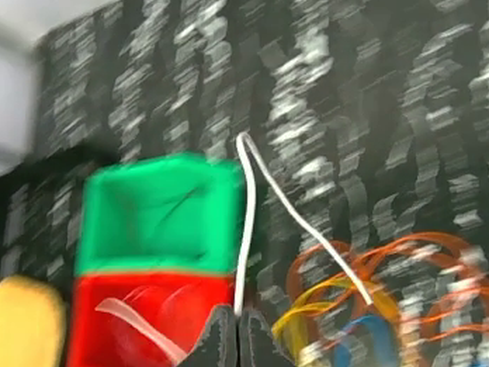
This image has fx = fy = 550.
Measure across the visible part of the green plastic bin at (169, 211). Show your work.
Real span: about 12.0 cm
Opposite edges: (159, 159), (160, 269)
Apparent span = sqrt((160 - 159)^2 + (269 - 159)^2) = 110 px
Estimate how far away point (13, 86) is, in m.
0.94
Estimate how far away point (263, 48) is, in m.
0.65
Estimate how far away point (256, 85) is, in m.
0.64
